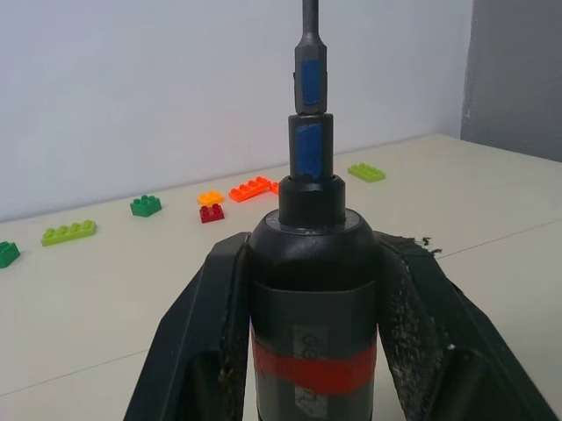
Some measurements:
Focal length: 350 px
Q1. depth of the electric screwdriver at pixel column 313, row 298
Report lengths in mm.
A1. 78 mm

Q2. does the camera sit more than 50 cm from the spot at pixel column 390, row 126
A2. yes

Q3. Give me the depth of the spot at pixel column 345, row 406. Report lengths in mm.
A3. 86 mm

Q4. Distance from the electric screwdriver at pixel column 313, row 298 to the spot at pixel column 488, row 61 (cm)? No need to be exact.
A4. 80 cm

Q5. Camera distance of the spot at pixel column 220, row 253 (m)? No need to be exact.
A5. 0.08 m

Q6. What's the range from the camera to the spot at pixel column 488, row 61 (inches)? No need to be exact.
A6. 27 in

